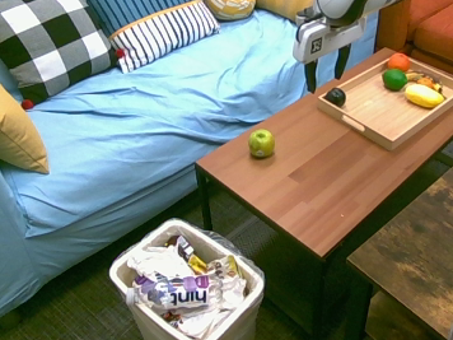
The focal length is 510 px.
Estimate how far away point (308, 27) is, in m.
1.033
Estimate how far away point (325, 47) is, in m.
1.082
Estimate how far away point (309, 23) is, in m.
1.036
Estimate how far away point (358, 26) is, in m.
1.134
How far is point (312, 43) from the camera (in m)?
1.044
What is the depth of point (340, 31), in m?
1.099
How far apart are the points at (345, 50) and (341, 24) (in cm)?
23.5
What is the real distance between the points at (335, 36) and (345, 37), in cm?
3.8
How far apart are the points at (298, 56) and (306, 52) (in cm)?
2.1
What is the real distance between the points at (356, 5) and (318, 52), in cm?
21.3
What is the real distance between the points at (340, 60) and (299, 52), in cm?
15.7
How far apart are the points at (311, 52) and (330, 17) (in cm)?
15.3
